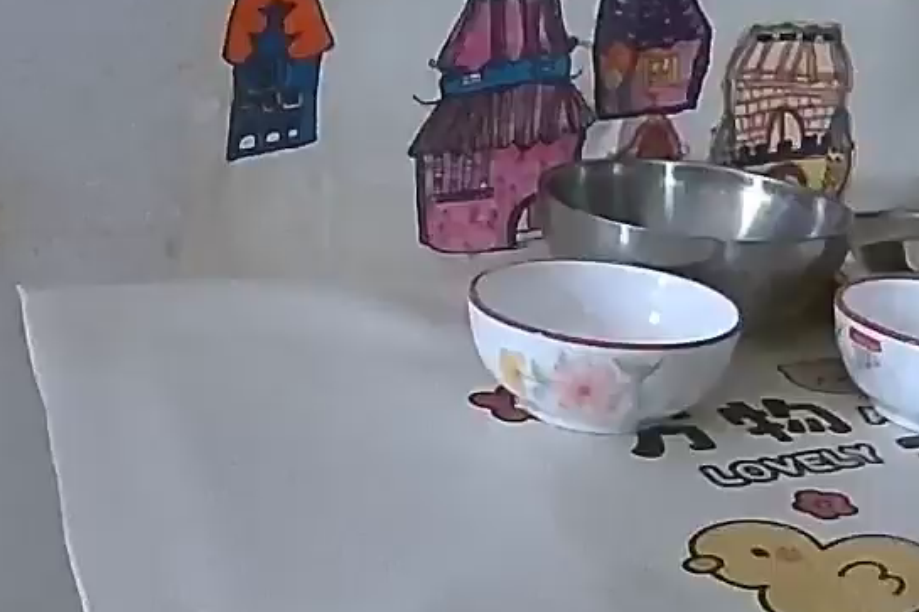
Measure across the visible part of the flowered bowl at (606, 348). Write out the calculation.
Physical size ≈ 8.0 cm
Opposite edges: (471, 331), (729, 363)
Size in pixels = sqrt((729 - 471)^2 + (363 - 331)^2) = 260 px
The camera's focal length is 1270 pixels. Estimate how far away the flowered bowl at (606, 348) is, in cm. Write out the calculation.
Depth = focal length * physical size / size in pixels = 1270 * 8.0 / 260 = 39.1 cm
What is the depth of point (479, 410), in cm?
40.9
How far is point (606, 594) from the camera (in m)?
0.31
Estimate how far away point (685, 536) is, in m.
0.34
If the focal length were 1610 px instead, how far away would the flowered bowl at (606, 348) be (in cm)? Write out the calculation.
Depth = focal length * physical size / size in pixels = 1610 * 8.0 / 260 = 49.5 cm
